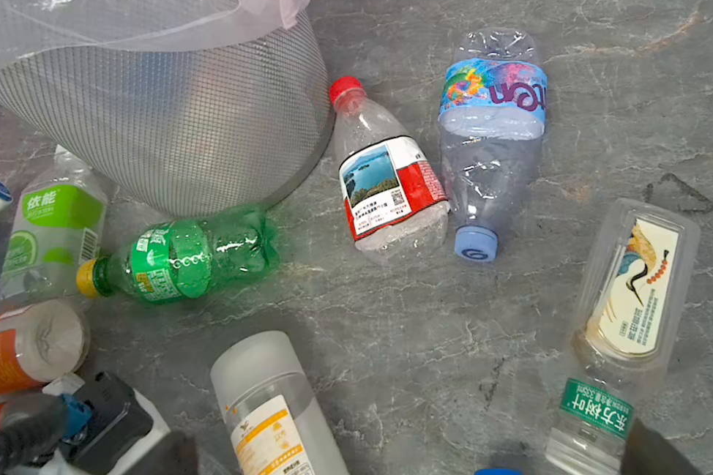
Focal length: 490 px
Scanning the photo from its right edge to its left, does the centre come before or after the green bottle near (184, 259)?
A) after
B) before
B) before
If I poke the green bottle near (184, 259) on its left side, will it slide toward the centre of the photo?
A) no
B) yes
B) yes
